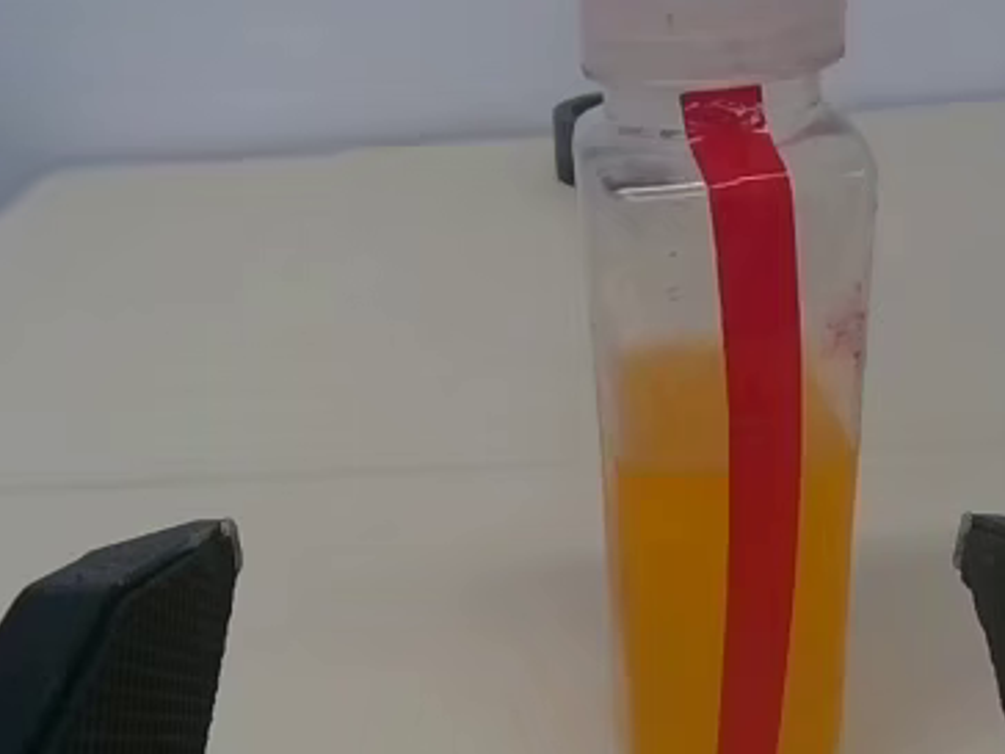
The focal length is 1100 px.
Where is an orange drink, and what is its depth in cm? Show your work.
Position in the image: (675, 597)
Edge pixels: (597, 374), (866, 351)
Size in pixels = sqrt((866 - 597)**2 + (374 - 351)**2) = 270 px
Actual size ~ 4.2 cm
Distance = focal length * actual size / size in pixels = 1100 * 4.2 / 270 = 17.1 cm
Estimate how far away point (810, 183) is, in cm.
15.4
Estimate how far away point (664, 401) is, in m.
0.17
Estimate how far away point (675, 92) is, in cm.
15.3
